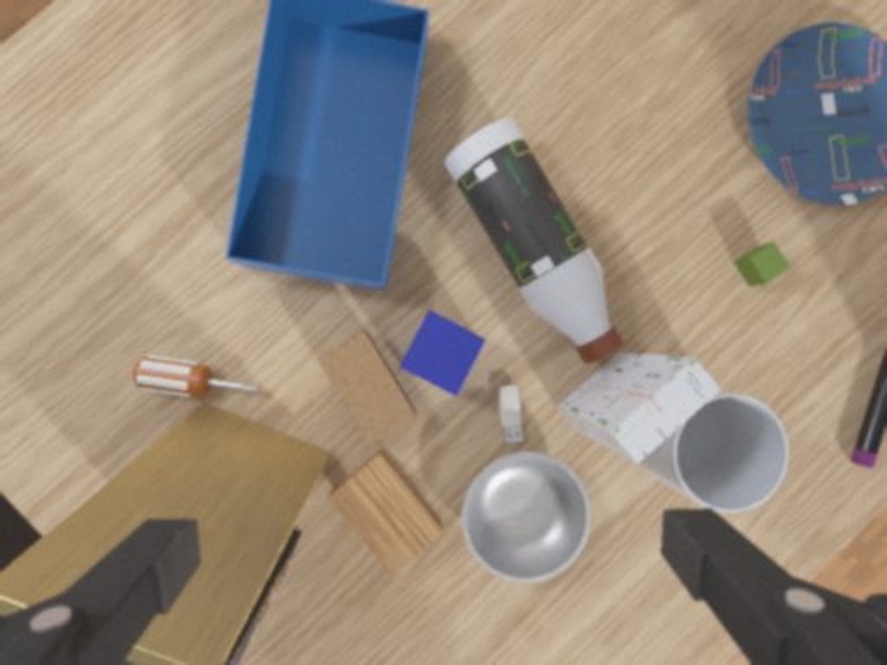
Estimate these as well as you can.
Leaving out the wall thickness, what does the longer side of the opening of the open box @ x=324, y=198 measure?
approx. 0.175 m
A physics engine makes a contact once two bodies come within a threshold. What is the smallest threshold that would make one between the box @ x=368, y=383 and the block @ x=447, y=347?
approx. 0.007 m
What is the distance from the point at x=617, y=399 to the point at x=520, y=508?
approx. 0.120 m
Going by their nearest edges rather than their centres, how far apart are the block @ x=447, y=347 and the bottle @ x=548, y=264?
approx. 0.038 m
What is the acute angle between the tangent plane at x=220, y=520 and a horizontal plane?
approx. 72°
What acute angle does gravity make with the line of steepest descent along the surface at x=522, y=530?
approx. 89°
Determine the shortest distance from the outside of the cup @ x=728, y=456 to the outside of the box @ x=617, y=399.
approx. 0.014 m
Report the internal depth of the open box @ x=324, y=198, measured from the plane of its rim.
approx. 0.042 m
